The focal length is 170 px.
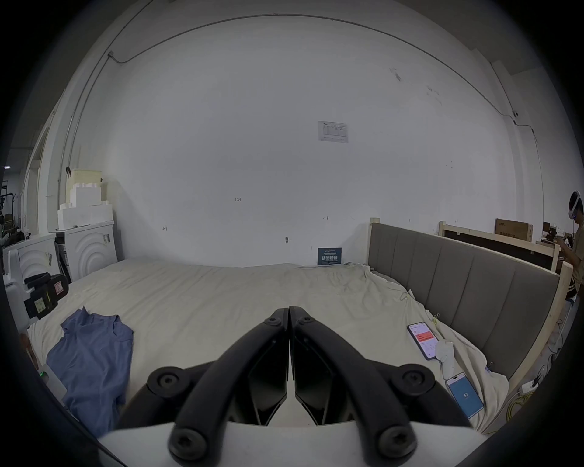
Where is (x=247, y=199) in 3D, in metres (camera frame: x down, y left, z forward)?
(-0.237, 0.304, 1.141)

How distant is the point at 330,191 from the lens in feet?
3.80

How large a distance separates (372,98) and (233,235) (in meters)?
1.56

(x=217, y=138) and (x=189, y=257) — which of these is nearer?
(x=217, y=138)

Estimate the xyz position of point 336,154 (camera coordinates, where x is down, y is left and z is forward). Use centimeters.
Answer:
(-56.1, -31.6, 111.9)

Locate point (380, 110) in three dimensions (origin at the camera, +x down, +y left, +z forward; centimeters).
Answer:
(-101.5, -72.4, 106.2)

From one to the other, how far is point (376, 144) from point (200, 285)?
1509 millimetres

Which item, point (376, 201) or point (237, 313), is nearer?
point (237, 313)

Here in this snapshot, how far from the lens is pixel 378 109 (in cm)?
106.0

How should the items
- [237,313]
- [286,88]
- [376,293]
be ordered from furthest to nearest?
[286,88]
[376,293]
[237,313]

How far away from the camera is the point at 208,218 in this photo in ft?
3.77

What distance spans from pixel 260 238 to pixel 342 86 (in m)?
1.38

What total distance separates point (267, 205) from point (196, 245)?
61.8cm

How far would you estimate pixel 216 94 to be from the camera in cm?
98.8

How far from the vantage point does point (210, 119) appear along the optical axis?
1026 millimetres

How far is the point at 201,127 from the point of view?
103.4 centimetres

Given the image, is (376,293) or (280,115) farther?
(280,115)

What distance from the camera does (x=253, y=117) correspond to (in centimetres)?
104.6

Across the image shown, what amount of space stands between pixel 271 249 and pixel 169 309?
2.529 feet

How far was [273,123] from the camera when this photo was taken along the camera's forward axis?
1.06 metres

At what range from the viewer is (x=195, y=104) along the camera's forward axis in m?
0.99

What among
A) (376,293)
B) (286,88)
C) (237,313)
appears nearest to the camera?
(237,313)

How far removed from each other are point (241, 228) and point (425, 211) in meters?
1.53
